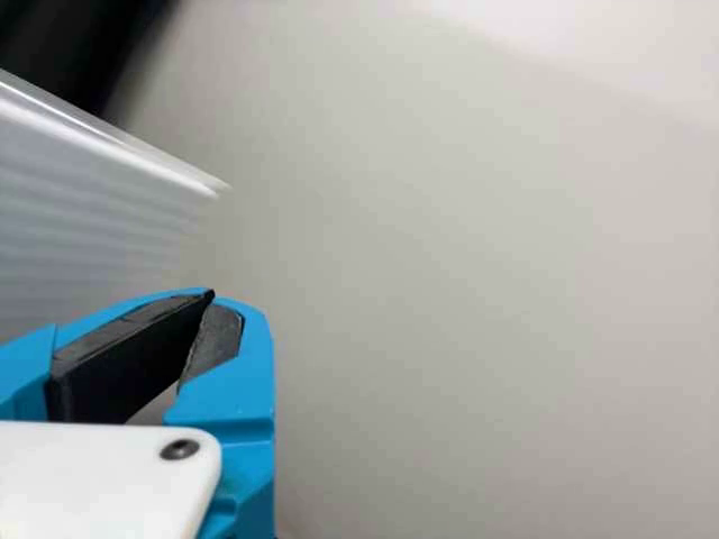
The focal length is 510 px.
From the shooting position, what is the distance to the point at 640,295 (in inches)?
29.84

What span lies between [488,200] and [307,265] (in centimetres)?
30.9

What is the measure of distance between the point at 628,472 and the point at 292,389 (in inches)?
20.67

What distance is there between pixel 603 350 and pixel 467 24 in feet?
1.806

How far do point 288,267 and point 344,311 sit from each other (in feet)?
0.393

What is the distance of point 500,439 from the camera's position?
30.86 inches

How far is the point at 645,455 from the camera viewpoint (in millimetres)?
751

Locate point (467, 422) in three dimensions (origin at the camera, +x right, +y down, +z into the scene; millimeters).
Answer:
(170, 240, 792)

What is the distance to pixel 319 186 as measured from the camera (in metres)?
0.840

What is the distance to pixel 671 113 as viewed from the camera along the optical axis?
75.6 cm

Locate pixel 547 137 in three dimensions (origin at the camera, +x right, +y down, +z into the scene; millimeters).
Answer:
(291, -202, 785)

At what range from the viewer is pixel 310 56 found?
0.851 m

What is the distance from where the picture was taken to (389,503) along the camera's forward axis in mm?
806

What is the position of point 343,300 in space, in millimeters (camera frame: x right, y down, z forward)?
(-26, 52, 828)

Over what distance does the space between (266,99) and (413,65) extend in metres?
0.251

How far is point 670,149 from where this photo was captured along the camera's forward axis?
0.754m

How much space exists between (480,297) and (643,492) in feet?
1.212

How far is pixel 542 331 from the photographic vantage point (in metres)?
0.778
